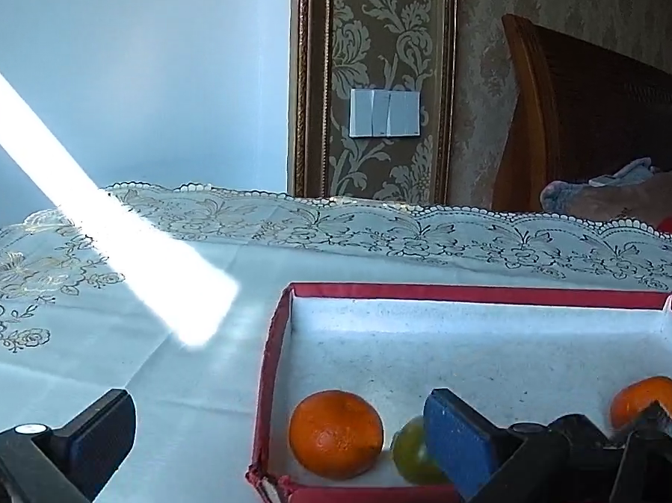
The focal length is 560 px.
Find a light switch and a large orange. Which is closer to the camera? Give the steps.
Light switch: pixel (384, 113), depth ≈ 101.8 cm
Large orange: pixel (336, 433), depth ≈ 23.1 cm
Comparison: 23.1 < 101.8
Closer: large orange
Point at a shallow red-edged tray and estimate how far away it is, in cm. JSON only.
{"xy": [541, 295], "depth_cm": 37.3}
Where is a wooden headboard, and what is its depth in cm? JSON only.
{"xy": [601, 119], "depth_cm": 137.3}
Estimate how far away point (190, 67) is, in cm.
87.6
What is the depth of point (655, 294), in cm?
37.0
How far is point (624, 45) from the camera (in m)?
1.583
